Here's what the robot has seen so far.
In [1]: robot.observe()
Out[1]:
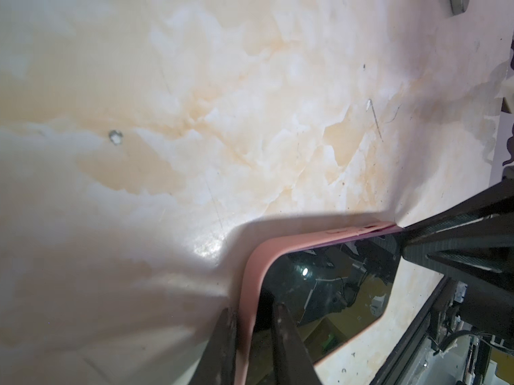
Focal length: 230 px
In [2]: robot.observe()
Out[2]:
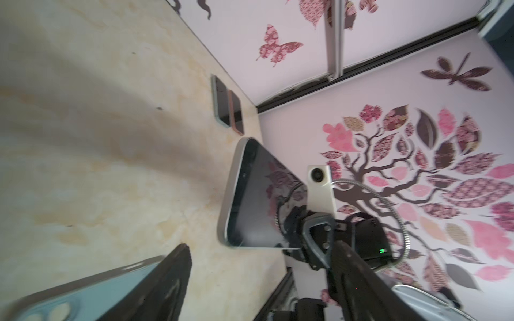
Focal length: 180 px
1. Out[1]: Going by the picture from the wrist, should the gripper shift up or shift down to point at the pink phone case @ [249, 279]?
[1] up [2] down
[1] up
